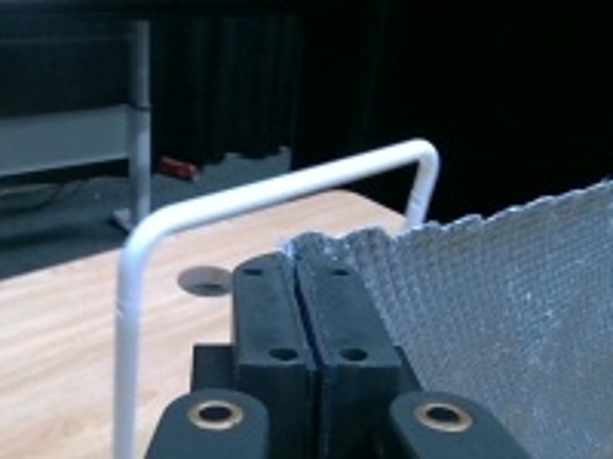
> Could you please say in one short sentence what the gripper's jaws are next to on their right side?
The jaws are next to a silvery, textured sheet of material.
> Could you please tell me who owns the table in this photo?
The photo can't show that.
> The surface at x=32, y=218 and the surface at x=200, y=78: which of them is farther from the lens?
The surface at x=200, y=78 sits farther back.
> dist the surface at x=32, y=218 to the cloth at x=559, y=319? A rough figure will do.
approx 2.0 meters
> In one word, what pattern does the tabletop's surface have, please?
Woodgrain
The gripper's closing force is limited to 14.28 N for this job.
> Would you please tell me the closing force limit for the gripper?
14.28 N
> Tell me how far into the scene the surface at x=93, y=139 sits, measured from the camera. A rough figure will do.
I'd estimate 1.8 meters.
> Which object, the cloth at x=559, y=319 or the surface at x=13, y=182, has more distance to the camera?
That would be the surface at x=13, y=182.
